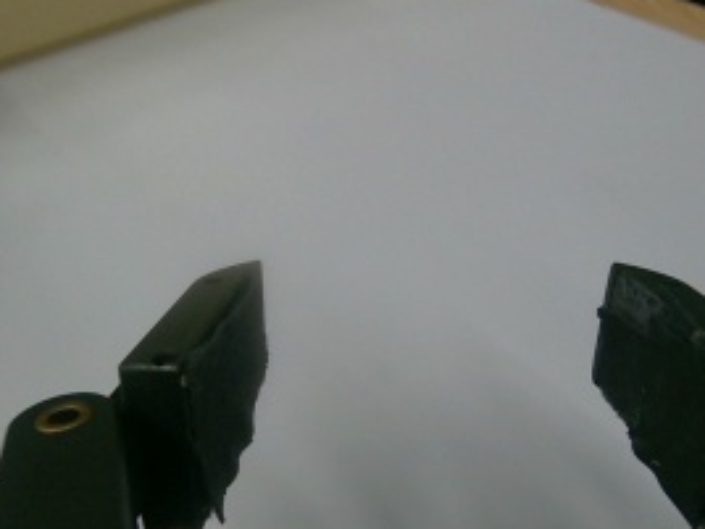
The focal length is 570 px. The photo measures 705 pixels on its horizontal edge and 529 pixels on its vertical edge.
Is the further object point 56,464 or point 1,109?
point 1,109

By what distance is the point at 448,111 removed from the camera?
12.97 inches

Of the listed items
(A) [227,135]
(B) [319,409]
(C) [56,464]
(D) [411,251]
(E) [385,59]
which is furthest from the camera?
(E) [385,59]

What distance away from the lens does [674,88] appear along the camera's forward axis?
33.7 cm

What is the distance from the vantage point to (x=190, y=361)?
0.071 meters

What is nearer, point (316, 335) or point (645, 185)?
point (316, 335)

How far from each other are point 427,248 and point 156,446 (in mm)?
199

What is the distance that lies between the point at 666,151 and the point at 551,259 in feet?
0.355

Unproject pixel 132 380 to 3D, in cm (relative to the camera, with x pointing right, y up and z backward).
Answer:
(-2.7, -1.4, -7.0)

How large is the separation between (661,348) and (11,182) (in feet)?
1.037

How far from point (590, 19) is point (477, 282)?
0.854 ft

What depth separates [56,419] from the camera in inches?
2.75

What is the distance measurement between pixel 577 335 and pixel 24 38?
1.190 ft

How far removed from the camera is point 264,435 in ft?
0.667

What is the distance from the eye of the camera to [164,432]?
71mm

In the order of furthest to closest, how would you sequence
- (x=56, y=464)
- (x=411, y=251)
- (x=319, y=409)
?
(x=411, y=251) → (x=319, y=409) → (x=56, y=464)

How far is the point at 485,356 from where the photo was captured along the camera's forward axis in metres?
0.220

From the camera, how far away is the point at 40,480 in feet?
0.194

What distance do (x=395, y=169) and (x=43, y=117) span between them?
8.27 inches

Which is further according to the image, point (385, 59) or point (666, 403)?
point (385, 59)

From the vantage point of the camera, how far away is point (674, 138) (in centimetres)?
30.6

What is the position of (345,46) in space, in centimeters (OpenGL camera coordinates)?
(-0.4, 14.5, -38.3)

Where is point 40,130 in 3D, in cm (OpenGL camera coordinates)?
(-17.6, 7.6, -33.2)
